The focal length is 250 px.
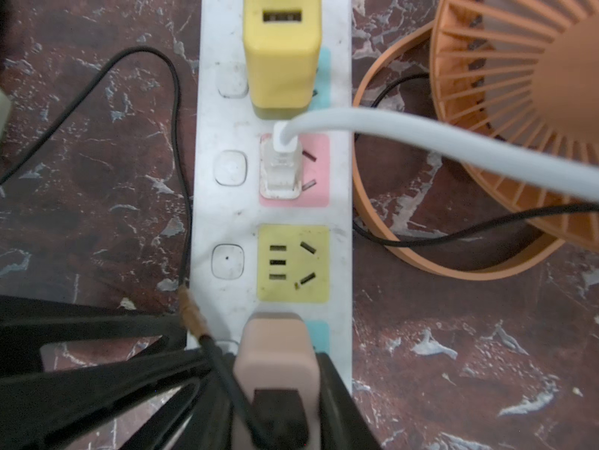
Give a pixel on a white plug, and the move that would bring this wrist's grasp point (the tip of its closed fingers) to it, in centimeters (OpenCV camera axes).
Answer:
(281,167), offset (0.1, -7.3, 1.5)

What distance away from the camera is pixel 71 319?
91mm

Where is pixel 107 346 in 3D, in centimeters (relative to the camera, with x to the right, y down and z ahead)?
(-11.3, 6.6, 13.7)

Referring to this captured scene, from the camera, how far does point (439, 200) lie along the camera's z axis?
0.532ft

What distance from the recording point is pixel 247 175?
121mm

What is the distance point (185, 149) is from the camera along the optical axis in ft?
0.488

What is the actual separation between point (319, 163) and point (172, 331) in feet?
0.348

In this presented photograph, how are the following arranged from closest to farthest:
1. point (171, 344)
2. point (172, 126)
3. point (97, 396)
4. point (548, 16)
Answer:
1. point (97, 396)
2. point (548, 16)
3. point (171, 344)
4. point (172, 126)

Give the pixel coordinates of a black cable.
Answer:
[175,117]

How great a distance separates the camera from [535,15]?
0.098 metres

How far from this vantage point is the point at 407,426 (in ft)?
0.496

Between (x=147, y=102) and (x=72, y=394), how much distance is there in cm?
14.7

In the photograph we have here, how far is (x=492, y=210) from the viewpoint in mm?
165

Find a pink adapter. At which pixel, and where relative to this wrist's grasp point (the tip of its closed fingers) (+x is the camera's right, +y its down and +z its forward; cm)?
(272, 343), offset (0.0, -1.4, -1.4)

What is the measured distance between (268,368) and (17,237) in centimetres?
17.6

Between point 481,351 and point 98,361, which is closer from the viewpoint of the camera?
point 98,361

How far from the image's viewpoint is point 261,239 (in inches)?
4.73

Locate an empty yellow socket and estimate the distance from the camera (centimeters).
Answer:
(293, 263), 12.1 centimeters

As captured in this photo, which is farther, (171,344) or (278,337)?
(171,344)

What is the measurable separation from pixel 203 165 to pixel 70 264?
104 millimetres

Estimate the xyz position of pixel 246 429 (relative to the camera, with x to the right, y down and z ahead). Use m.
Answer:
(-0.014, 0.050, 0.065)

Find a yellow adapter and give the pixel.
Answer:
[282, 58]
